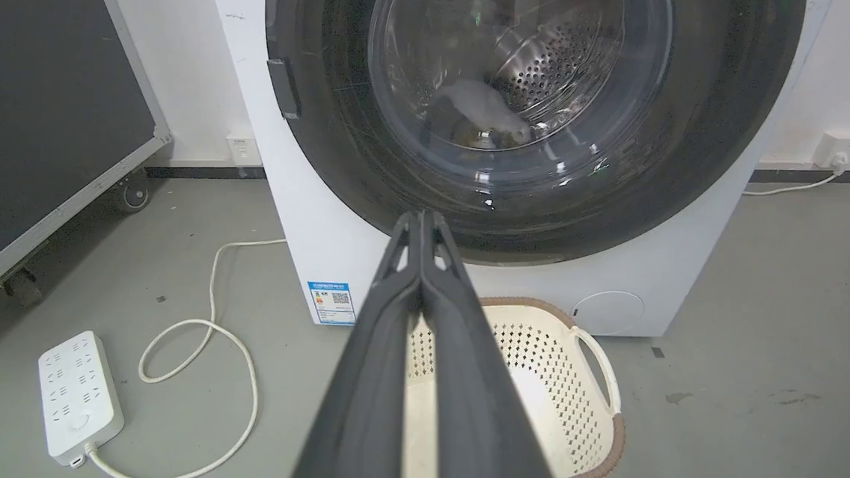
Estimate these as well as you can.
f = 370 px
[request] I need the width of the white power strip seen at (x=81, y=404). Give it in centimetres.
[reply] About 11.2 cm across.
